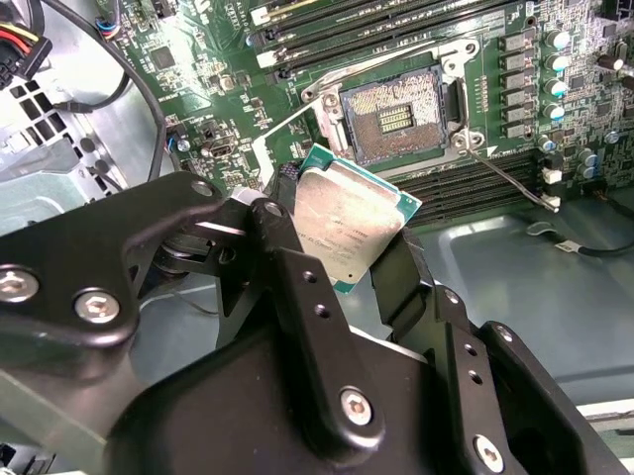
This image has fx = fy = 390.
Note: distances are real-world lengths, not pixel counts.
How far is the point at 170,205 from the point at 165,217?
6 millimetres.
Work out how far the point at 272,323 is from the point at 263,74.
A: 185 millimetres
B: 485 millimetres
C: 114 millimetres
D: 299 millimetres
A
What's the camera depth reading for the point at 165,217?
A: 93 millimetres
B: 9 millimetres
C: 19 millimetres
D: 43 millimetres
A
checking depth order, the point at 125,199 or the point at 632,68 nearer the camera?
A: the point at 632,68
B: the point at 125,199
B
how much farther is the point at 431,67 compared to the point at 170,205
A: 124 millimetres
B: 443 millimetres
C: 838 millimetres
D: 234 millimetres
A
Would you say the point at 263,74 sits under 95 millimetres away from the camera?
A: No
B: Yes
A
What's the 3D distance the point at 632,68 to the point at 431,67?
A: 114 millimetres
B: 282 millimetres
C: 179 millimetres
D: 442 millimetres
A
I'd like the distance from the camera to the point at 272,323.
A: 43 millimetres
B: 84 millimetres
B
